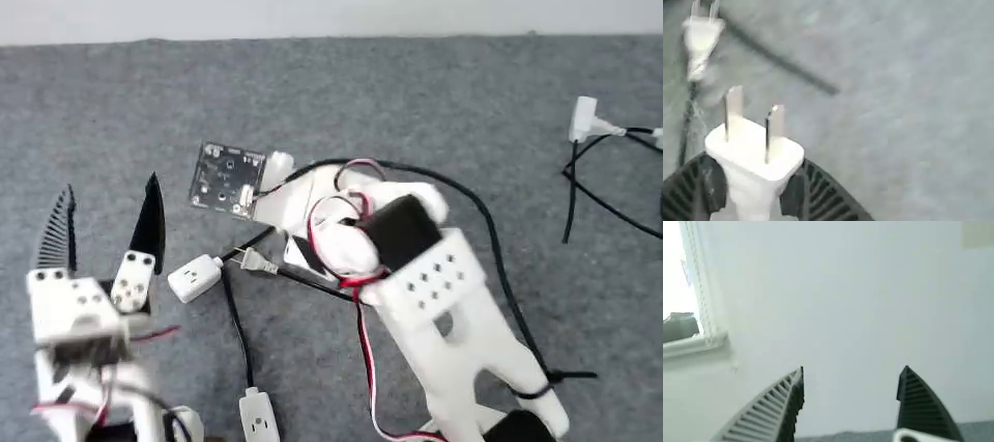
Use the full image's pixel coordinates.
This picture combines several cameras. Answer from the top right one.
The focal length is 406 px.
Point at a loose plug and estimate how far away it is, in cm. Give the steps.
Location: (701, 39)
Opposite edges: (684, 31), (716, 45)
Size in the image = √((716 − 684)² + (45 − 31)²) = 35 px
Actual size ≈ 2.4 cm
Distance = focal length × actual size / size in the image = 406 × 2.4 / 35 = 27.8 cm
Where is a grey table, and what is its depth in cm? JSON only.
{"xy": [916, 19], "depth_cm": 36.0}
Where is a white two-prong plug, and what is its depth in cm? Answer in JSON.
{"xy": [755, 159], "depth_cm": 12.3}
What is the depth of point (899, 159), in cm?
35.3
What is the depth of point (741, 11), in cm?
29.3
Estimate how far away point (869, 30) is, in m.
0.34
